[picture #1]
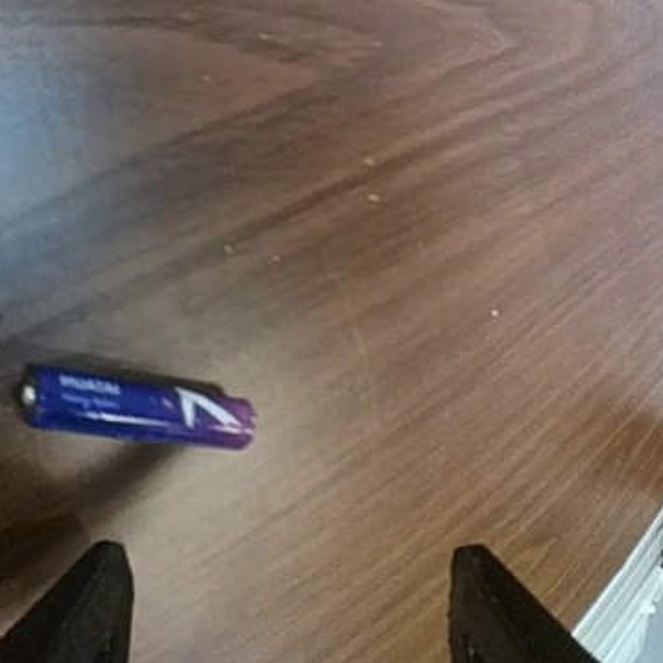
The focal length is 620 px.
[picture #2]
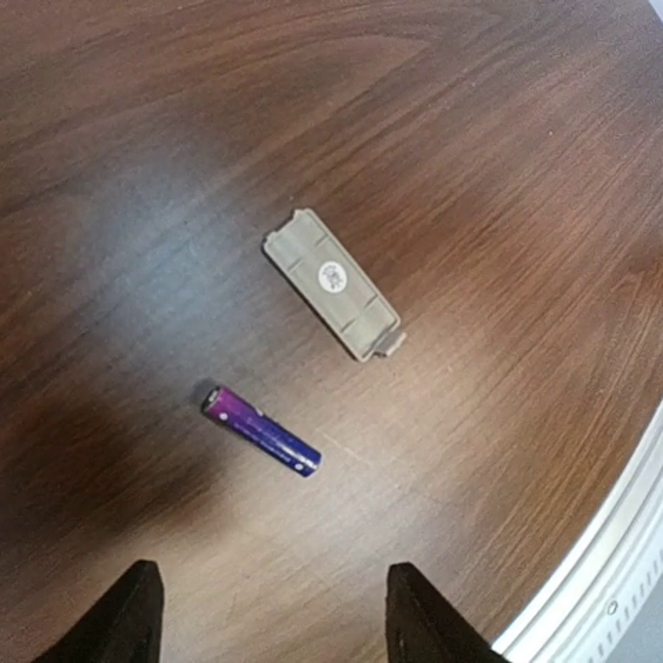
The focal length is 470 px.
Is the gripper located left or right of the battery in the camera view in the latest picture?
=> Right
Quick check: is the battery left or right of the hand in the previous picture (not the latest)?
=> Left
